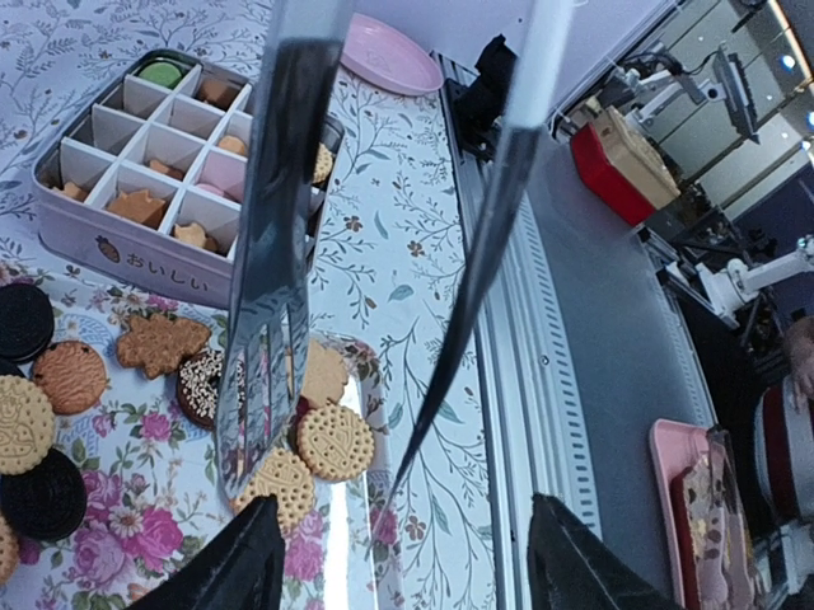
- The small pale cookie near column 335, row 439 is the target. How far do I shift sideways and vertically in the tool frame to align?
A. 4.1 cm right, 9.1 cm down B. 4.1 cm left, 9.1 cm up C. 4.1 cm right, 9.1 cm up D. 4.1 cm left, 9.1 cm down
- D
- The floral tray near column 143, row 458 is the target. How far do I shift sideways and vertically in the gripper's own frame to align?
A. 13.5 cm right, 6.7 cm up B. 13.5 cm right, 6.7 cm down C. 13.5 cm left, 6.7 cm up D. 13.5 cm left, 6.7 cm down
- D
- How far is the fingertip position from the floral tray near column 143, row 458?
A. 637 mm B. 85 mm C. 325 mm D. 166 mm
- D
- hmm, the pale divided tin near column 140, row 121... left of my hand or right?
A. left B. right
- A
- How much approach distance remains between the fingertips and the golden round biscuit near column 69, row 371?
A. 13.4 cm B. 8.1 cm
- B
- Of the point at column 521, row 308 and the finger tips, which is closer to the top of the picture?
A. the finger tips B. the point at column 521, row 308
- B
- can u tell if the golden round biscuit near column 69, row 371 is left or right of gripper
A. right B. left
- B
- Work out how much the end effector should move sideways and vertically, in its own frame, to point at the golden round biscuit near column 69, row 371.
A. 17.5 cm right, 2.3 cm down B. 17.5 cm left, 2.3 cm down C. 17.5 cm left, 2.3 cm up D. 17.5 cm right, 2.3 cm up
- B
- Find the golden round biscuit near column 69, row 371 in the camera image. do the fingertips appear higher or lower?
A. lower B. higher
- A
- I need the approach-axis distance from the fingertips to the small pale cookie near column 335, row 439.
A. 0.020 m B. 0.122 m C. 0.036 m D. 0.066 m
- B
